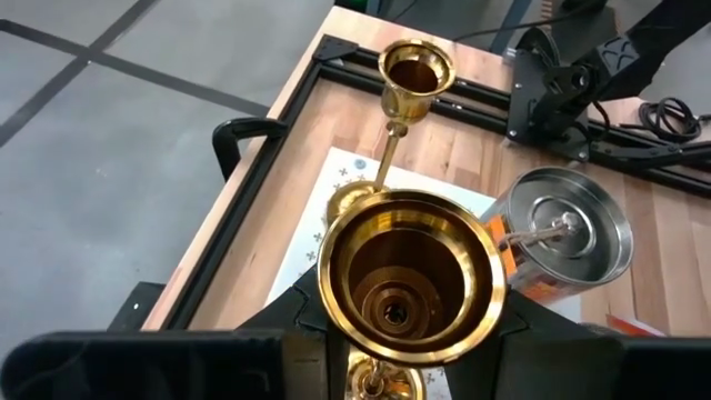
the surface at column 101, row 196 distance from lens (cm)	132
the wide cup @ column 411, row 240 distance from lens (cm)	9
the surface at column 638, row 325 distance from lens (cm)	44
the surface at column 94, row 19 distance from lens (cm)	178
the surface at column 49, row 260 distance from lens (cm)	119
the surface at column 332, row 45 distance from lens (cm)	59
